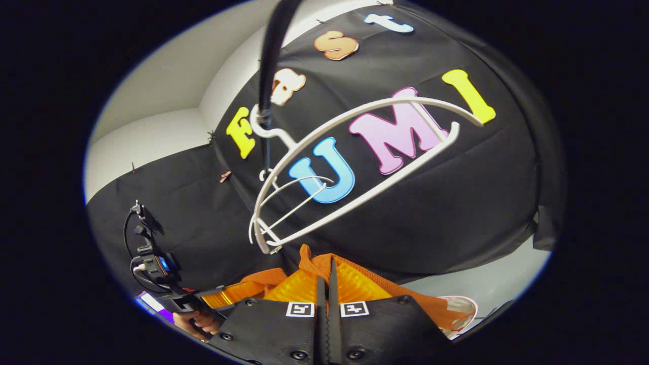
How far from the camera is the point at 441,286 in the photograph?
74.3 cm

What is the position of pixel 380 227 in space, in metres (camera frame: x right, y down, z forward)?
(0.283, 0.239, 0.789)

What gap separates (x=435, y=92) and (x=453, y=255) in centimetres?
99.8

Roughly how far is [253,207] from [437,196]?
111.1 centimetres

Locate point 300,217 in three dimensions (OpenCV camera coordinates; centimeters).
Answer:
(-15.3, 21.4, 96.8)

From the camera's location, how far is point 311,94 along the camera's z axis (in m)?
0.670

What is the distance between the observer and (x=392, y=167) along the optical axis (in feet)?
2.167

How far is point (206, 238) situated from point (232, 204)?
1.225 ft

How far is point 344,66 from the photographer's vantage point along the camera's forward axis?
1.820 feet

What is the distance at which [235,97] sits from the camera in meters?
0.930

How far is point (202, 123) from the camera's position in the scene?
115.8 cm

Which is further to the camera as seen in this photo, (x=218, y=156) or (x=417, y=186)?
(x=218, y=156)

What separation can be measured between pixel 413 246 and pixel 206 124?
195.5 cm

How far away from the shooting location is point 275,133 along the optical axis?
190 mm

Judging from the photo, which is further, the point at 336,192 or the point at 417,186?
the point at 336,192

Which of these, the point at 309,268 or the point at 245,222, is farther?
the point at 245,222

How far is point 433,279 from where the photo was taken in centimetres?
85.5
